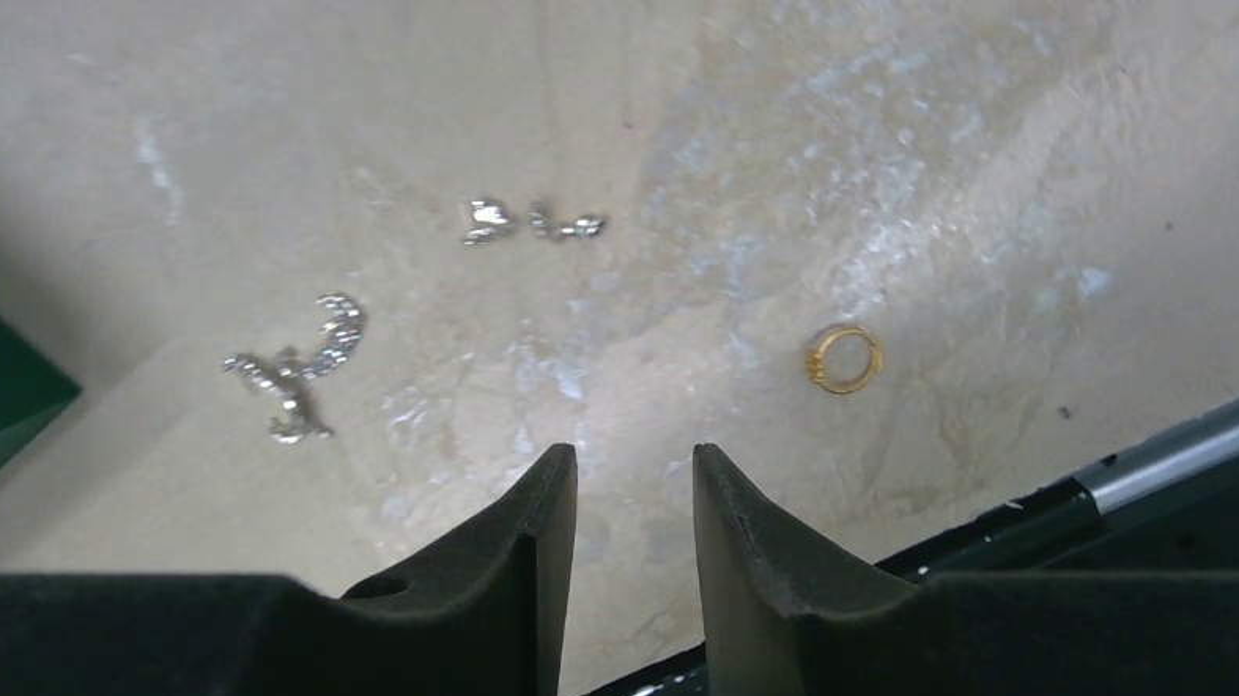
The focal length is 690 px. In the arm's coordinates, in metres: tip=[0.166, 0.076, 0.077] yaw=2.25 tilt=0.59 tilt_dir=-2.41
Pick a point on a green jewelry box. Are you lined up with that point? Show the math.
Green jewelry box: at (18, 389)
Where the gripper would land: (642, 368)
Offset right in the picture ≈ -0.190 m
Offset up in the picture ≈ -0.003 m
Picture right, in the arm's axes = (cos(yaw), sin(yaw)) = (cos(2.25), sin(2.25)) = (-0.628, 0.778)
Picture up, in the arm's axes = (-sin(yaw), cos(yaw)) = (-0.778, -0.628)
Move = offset right * picture right + offset up * picture up = -0.190 * (-0.628, 0.778) + (-0.003) * (-0.778, -0.628) = (0.122, -0.146) m
New position = tip + move = (0.166, 0.076) + (0.122, -0.146) = (0.288, -0.070) m
Length of the move = sqrt(0.122^2 + (-0.146)^2) = 0.190 m
Lined up (within 0.02 m)? 0.190 >= 0.02, so no
